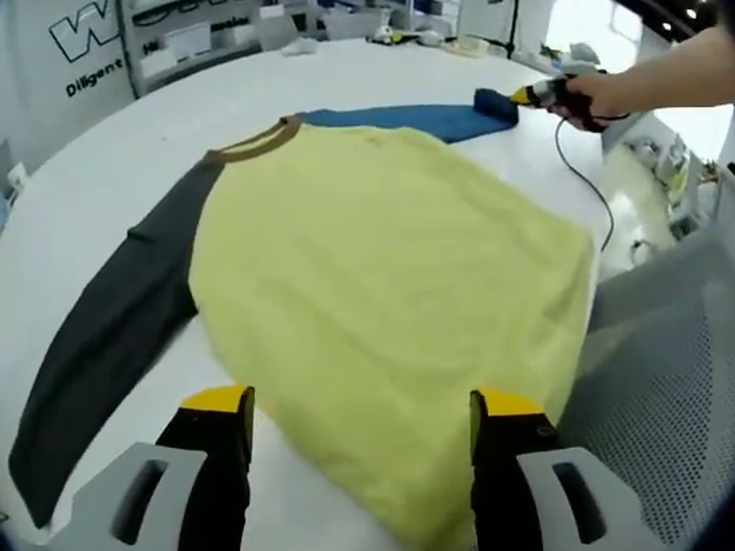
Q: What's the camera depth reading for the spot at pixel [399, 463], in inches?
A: 5.2 inches
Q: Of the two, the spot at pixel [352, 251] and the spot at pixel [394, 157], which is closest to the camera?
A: the spot at pixel [352, 251]
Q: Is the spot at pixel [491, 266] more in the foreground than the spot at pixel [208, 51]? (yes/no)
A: yes
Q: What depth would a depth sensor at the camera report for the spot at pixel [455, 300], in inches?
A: 7.7 inches
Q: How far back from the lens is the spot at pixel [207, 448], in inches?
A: 2.4 inches
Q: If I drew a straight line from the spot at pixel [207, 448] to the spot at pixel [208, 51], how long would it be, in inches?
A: 99.2 inches
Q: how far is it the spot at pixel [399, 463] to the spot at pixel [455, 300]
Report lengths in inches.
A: 4.6 inches
